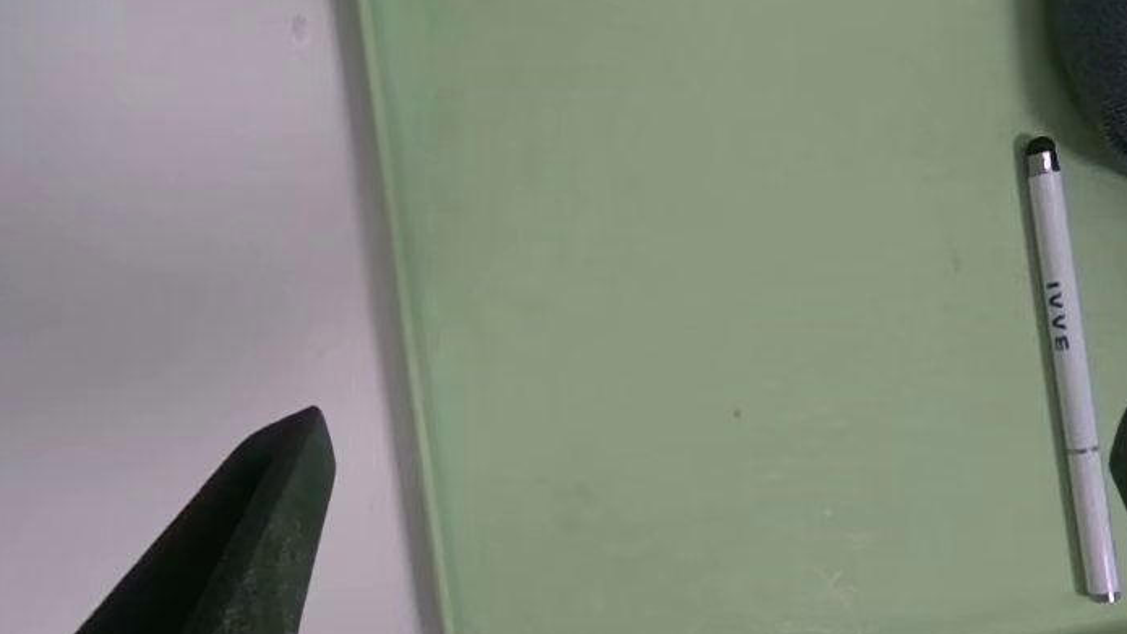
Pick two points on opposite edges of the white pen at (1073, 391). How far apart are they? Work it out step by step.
Physical size ≈ 13.9 cm
Opposite edges: (1037, 138), (1103, 602)
Size in pixels = √((1103 - 1037)² + (602 - 138)²) = 469 px
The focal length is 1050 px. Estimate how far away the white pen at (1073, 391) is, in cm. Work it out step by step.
Depth = focal length · physical size / size in pixels = 1050 · 13.9 / 469 = 31.1 cm
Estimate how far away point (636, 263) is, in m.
0.289
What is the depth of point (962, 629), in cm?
31.5
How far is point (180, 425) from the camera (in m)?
0.271
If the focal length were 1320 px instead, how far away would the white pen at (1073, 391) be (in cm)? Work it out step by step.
Depth = focal length · physical size / size in pixels = 1320 · 13.9 / 469 = 39.1 cm
